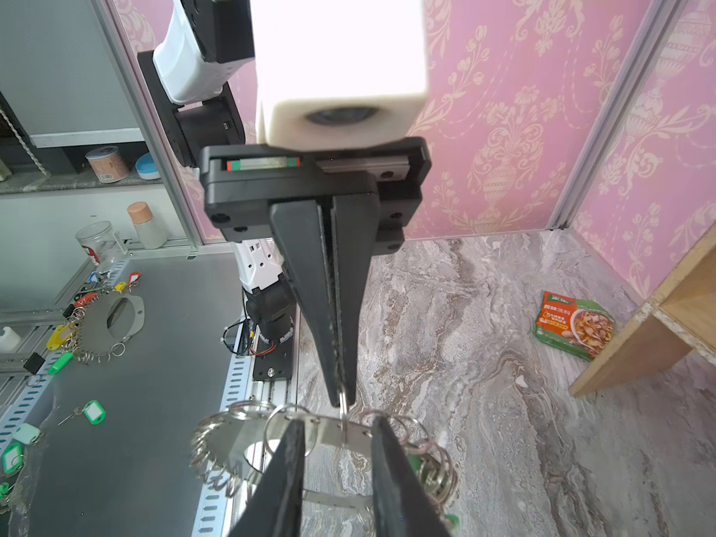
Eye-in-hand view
Figure out whether the surface at (363, 163) or the surface at (404, 315) is nearer the camera.
Answer:
The surface at (363, 163).
Is it the surface at (43, 146) or the surface at (351, 164) that's farther from the camera?
Answer:
The surface at (43, 146).
I need to know: is the surface at (222, 347) over 0.4 m from the camera?
Answer:
Yes.
